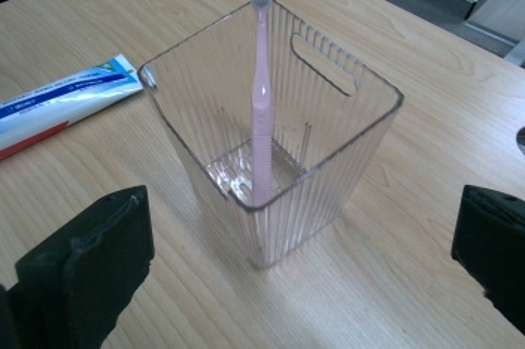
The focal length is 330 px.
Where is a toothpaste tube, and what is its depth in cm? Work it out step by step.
Pixel: (17, 123)
Edge pixels: (31, 91), (51, 135)
Size in pixels = sqrt((51 - 31)**2 + (135 - 91)**2) = 48 px
True size ~ 3.8 cm
Depth = focal length * true size / size in pixels = 330 * 3.8 / 48 = 26.1 cm
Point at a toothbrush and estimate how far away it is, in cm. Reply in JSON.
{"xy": [261, 100], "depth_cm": 19.4}
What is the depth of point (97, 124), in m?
0.291
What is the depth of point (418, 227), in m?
0.238
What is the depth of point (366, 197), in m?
0.252
